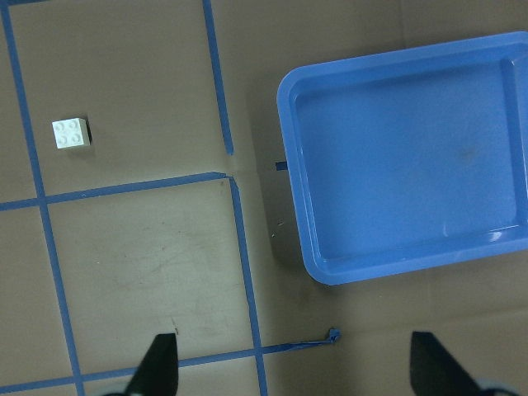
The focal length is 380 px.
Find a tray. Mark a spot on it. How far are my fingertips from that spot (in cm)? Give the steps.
Where the fingertips would meet: pixel (295, 336), depth ≈ 16.0 cm
Tray: pixel (408, 157), depth ≈ 49.3 cm
Forward = object depth - fingertip depth = 49.3 - 16.0 = 33.3 cm
Right of the fingertips ≈ 17.1 cm
Down from the fingertips ≈ -10.9 cm
Straight-line distance = √(forward² + right² + down²) = √(33.3² + 17.1² + (-10.9)²) = 39.0 cm
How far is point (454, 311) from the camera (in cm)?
51.8
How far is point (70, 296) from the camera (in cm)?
49.3
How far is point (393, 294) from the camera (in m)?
0.512
